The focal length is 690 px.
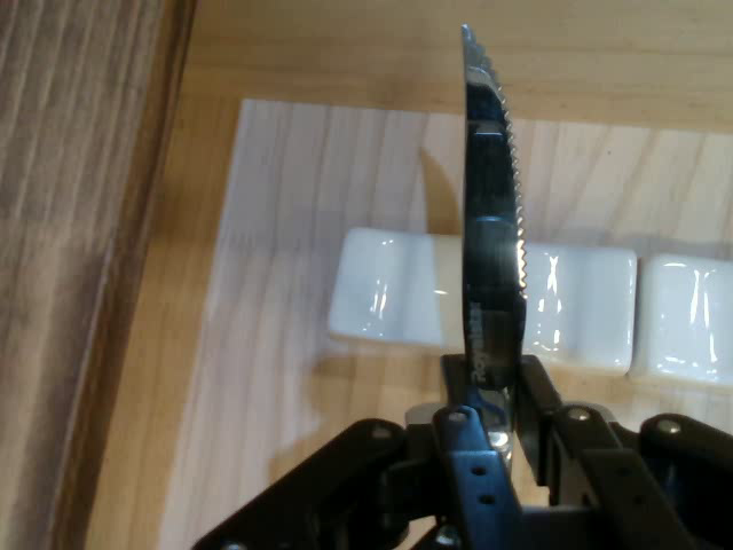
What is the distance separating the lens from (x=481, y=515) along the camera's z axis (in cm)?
10.2

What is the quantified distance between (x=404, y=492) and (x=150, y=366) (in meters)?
0.18

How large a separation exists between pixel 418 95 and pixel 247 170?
0.08 m

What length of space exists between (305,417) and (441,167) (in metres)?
0.11

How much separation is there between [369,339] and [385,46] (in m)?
0.10

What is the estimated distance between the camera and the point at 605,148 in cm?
26.3

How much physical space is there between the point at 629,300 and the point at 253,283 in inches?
5.62

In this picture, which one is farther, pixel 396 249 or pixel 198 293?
pixel 198 293

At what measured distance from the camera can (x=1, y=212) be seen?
0.18m

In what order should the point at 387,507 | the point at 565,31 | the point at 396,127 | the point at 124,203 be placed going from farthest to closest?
1. the point at 396,127
2. the point at 565,31
3. the point at 124,203
4. the point at 387,507

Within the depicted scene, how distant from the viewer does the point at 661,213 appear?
254mm

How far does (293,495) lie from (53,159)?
11.8 cm

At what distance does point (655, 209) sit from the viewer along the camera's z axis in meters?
0.26

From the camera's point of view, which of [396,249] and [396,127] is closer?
[396,249]

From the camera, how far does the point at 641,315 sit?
23.3 centimetres

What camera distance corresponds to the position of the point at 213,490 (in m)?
0.27

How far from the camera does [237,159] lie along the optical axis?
0.964ft

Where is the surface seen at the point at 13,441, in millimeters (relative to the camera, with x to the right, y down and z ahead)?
(-86, 41, 169)

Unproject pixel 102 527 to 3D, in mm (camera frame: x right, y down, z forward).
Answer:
(-104, 100, 275)

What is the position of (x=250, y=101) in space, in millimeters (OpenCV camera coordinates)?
(-50, -74, 297)

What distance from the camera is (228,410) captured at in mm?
275

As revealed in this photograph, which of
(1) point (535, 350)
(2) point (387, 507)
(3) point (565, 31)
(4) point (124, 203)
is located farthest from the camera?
(1) point (535, 350)

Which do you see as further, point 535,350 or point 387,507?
point 535,350
